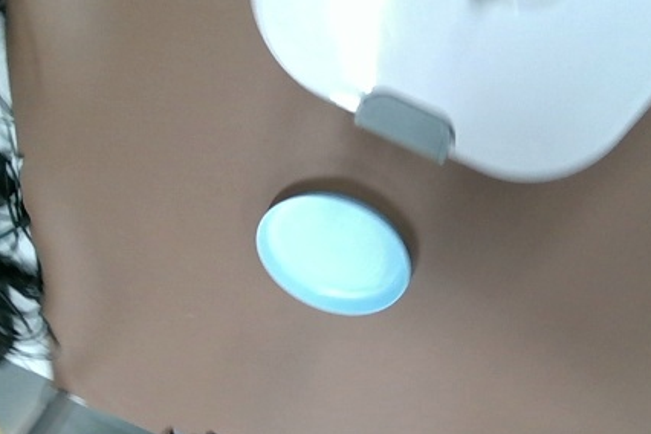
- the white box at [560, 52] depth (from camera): 32.2 cm
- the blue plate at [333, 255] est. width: 18.5 cm
